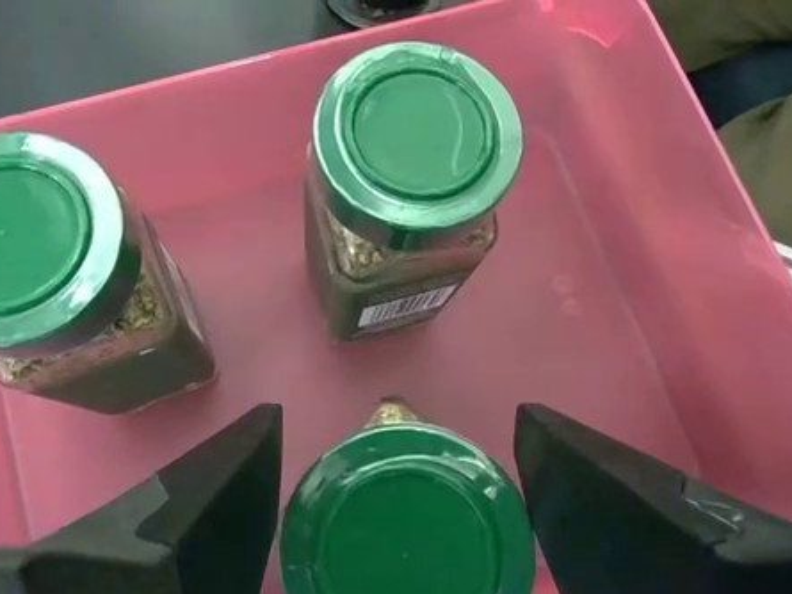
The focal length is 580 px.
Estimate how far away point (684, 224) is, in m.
0.197
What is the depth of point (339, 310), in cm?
17.0
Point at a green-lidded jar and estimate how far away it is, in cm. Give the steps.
Position in the image: (406, 545)
Edges: (282, 521), (529, 521)
Apparent span = 529 - 282 = 247 px
True span ≈ 3.9 cm
Depth = focal length * true span / apparent span = 580 * 3.9 / 247 = 9.2 cm
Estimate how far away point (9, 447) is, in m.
0.206
